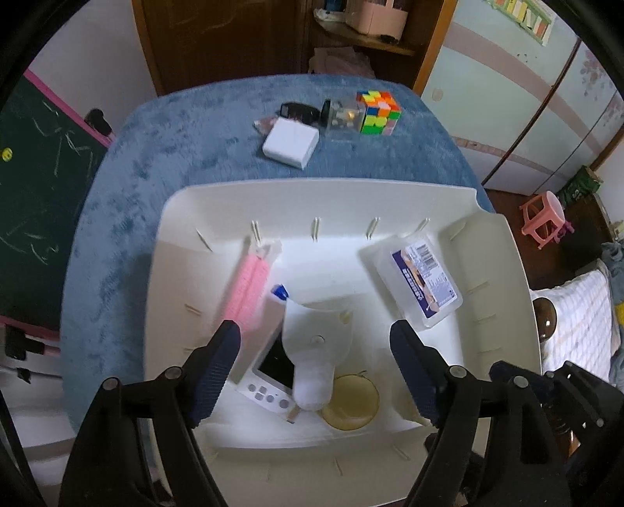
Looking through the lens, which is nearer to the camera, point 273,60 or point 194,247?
point 194,247

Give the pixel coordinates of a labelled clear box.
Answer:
(421,280)

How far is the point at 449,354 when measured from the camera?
20.9cm

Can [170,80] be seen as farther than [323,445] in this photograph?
Yes

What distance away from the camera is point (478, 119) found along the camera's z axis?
2.415 feet

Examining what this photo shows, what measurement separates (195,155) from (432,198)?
303 mm

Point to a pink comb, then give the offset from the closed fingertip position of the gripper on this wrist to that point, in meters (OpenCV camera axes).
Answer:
[249,288], offset (-0.055, -0.011, 0.074)

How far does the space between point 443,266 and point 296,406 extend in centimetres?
18.4

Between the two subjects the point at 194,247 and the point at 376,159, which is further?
the point at 376,159

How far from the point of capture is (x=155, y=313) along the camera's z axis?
133mm

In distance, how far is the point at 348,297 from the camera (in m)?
0.226

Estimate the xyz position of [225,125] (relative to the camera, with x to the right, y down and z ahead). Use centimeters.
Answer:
(-13.7, -21.2, 31.5)

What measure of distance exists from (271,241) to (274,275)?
0.115ft

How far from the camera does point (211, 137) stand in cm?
30.3

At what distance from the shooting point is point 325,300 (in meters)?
0.223

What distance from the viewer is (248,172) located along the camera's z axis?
0.278 metres

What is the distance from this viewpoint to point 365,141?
0.318 meters

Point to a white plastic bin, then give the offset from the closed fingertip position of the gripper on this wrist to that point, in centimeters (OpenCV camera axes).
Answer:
[312,187], offset (0.0, -9.2, 4.8)

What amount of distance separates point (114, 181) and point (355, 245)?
1.222 ft

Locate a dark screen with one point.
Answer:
[273,370]

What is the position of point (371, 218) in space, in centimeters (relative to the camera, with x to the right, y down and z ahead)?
(5.6, -4.1, 22.3)

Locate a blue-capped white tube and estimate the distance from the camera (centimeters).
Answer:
[279,292], 21.9 centimeters

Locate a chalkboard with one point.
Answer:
(35, 187)
